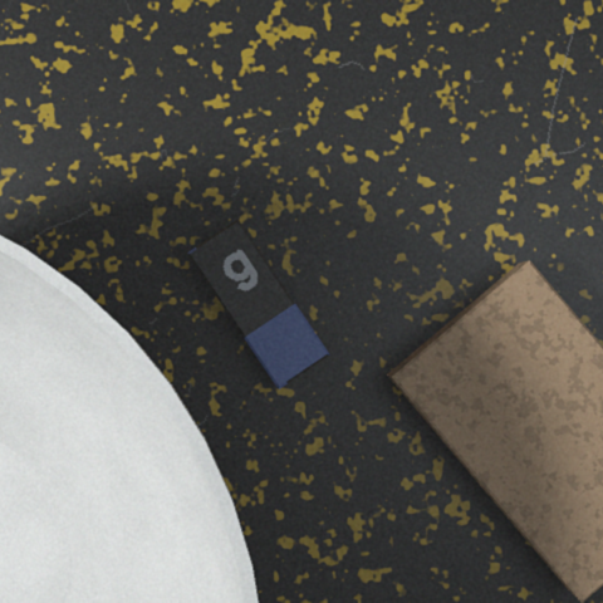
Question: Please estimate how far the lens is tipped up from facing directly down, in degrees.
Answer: 1°.

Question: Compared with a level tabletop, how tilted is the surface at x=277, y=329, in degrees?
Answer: 0°.

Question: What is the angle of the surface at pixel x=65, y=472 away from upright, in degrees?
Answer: 45°.

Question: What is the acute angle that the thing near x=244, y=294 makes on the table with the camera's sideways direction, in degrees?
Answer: 56°.

